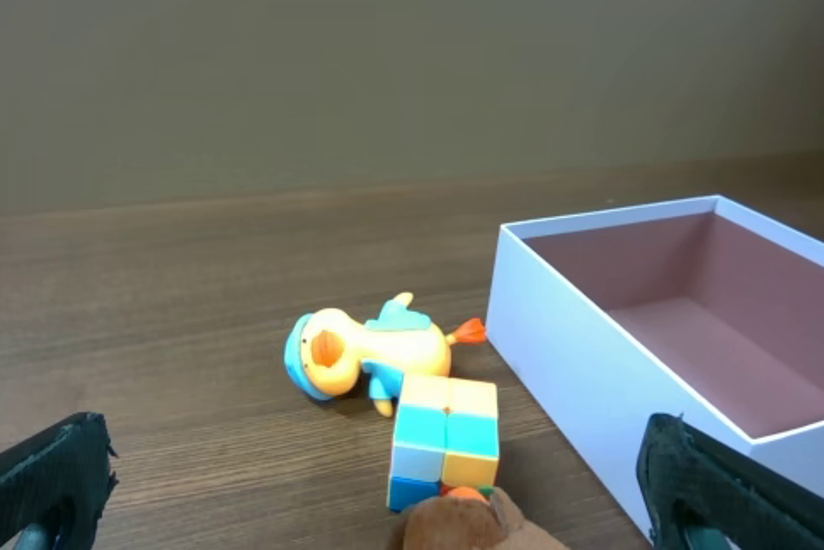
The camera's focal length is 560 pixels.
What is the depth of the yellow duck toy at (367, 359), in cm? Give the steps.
Physical size ≈ 12.3 cm
Opposite edges: (289, 376), (484, 336)
Size in pixels = √((484 − 289)² + (376 − 336)²) = 199 px
Distance from the camera = focal length × physical size / size in pixels = 560 × 12.3 / 199 = 34.6 cm
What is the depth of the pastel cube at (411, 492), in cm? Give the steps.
Physical size ≈ 2.4 cm
Opposite edges: (389, 492), (438, 492)
Size in pixels = 438 − 389 = 49 px
Distance from the camera = focal length × physical size / size in pixels = 560 × 2.4 / 49 = 27.4 cm
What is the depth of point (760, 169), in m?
0.734
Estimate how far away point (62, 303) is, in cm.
42.7
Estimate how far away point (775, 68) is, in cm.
71.7
